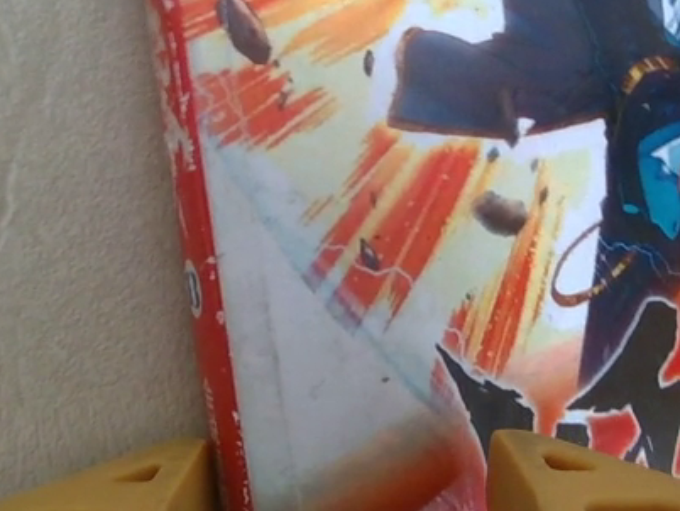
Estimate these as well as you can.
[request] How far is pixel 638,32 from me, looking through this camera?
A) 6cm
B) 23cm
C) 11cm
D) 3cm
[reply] C
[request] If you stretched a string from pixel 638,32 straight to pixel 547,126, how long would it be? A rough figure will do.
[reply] 3cm
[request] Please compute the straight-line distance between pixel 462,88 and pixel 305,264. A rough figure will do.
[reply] 4cm
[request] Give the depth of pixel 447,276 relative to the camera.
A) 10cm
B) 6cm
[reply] A
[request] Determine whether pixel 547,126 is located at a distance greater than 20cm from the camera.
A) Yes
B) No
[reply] B
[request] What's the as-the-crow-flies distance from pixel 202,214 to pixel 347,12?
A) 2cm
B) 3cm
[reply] B
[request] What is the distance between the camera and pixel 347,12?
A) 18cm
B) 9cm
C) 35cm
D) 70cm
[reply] B
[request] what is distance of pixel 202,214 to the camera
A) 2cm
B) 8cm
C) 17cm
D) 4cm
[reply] B
